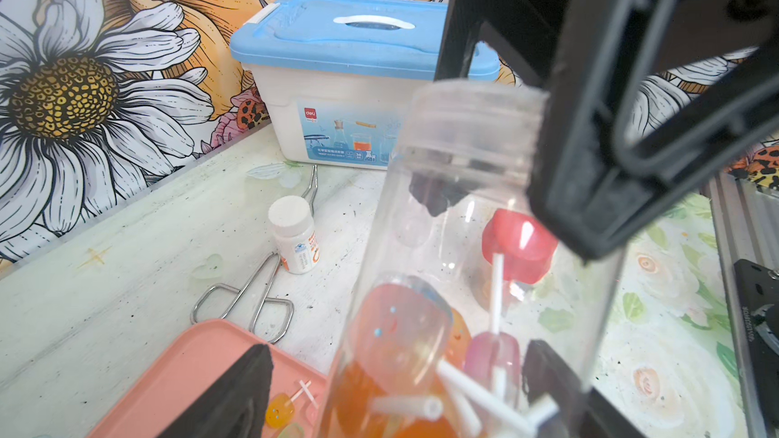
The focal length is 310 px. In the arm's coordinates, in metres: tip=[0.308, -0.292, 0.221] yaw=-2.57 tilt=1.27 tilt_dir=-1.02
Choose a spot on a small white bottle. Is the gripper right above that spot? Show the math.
Small white bottle: pixel (293, 233)
Going straight down, the gripper lands at: (403, 362)
Offset right in the picture ~ -0.105 m
Offset up in the picture ~ 0.165 m
Picture right, in the arm's axes = (cos(yaw), sin(yaw)) = (cos(-2.57), sin(-2.57)) = (-0.841, -0.541)
Picture up, in the arm's axes = (-sin(yaw), cos(yaw)) = (0.541, -0.841)
Move = offset right * picture right + offset up * picture up = -0.105 * (-0.841, -0.541) + 0.165 * (0.541, -0.841) = (0.178, -0.082) m
New position = tip + move = (0.308, -0.292) + (0.178, -0.082) = (0.486, -0.374) m
Length of the move = sqrt(0.178**2 + (-0.082)**2) = 0.196 m
Lined up (within 0.02 m)? 0.196 >= 0.02, so no
